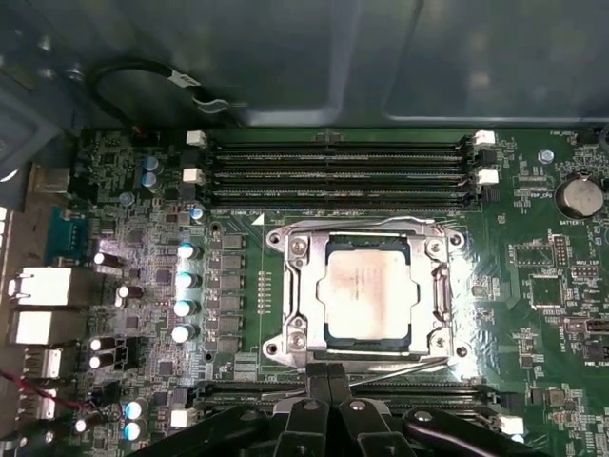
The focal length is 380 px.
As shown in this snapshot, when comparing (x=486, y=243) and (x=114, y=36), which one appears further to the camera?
(x=486, y=243)

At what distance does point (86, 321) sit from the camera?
0.191 m

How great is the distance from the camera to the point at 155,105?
0.189 metres

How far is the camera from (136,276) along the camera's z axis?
195 mm

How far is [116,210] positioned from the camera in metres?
0.204

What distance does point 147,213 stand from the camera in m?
0.203

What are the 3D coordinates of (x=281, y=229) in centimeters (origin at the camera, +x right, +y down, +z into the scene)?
(-1.1, -0.1, 19.8)

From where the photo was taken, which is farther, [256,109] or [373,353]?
[256,109]

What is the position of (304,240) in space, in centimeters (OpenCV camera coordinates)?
(0.1, 0.4, 19.2)

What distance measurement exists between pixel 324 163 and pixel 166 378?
0.447 feet

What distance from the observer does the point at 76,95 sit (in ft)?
0.551

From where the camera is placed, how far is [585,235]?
19.5 centimetres

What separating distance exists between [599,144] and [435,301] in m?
0.128

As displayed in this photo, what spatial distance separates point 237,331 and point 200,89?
4.65 inches

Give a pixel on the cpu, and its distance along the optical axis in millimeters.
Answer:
[367,297], 184 millimeters

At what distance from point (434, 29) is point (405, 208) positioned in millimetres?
88

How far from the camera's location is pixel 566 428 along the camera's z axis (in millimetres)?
179

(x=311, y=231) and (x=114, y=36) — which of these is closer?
(x=114, y=36)
